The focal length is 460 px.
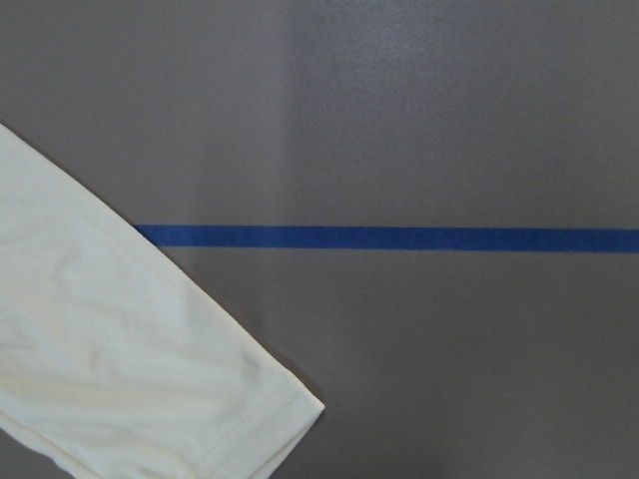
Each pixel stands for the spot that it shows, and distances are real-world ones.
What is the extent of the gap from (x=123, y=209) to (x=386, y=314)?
13.3cm

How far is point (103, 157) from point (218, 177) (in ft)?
0.19

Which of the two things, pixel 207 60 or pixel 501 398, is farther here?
pixel 207 60

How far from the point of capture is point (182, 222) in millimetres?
216

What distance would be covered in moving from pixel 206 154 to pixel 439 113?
108 millimetres

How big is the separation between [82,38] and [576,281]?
10.08 inches

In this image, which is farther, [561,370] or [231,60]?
[231,60]

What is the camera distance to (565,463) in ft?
0.63

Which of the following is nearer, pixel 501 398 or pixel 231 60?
pixel 501 398

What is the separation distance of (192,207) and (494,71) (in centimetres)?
14.9

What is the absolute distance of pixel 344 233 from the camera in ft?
0.68

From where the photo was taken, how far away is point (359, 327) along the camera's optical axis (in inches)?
8.04

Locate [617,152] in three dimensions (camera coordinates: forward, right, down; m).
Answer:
(0.194, 0.125, -0.036)

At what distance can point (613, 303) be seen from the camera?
0.629 feet

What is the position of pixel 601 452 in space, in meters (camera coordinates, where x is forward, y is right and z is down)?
(0.190, 0.116, 0.089)

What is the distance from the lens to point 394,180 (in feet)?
0.67

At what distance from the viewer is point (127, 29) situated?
0.23 m

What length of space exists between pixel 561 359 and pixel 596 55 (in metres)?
0.13

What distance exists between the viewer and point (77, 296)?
0.718 feet

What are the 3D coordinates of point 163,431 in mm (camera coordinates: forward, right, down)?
(209, -71, 88)

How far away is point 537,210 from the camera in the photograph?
197 millimetres
